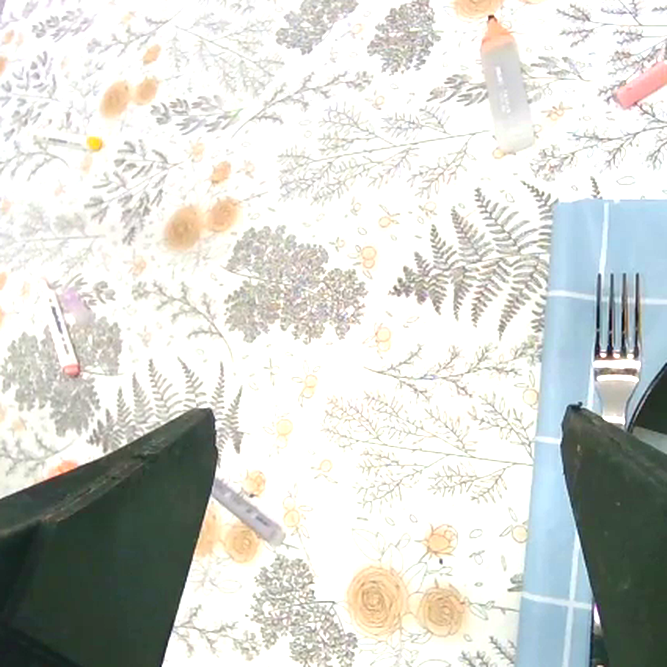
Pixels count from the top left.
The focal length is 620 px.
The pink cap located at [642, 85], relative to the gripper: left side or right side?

right

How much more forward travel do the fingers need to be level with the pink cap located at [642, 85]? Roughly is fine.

approx. 0.27 m

